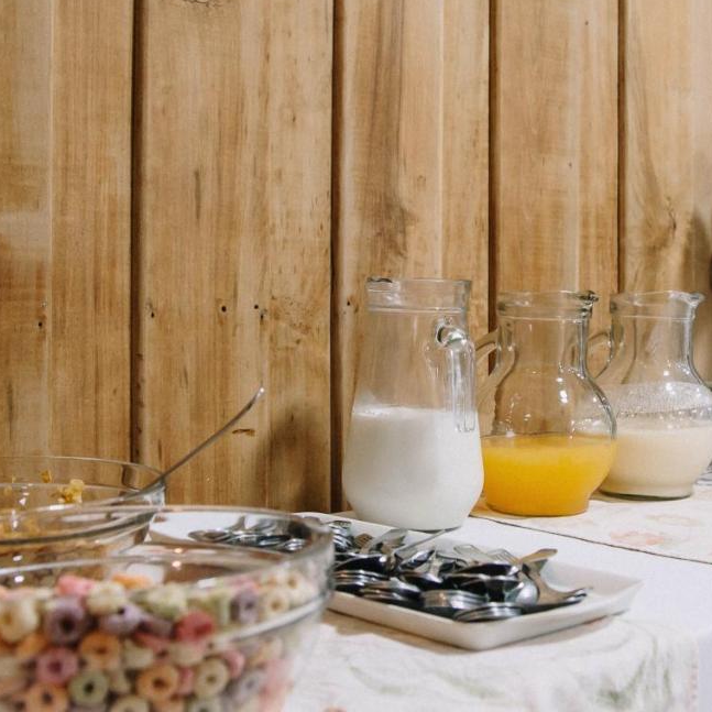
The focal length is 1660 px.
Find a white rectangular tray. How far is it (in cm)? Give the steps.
Pixel: (505, 630)
Edges: (330, 603), (630, 603)
Size in the image = 630 − 330 = 300 px
True size ≈ 20.9 cm
Depth = focal length × true size / size in the image = 1660 × 20.9 / 300 = 115.6 cm
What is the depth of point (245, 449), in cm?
154.7
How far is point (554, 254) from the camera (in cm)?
184.7
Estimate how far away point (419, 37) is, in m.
1.700
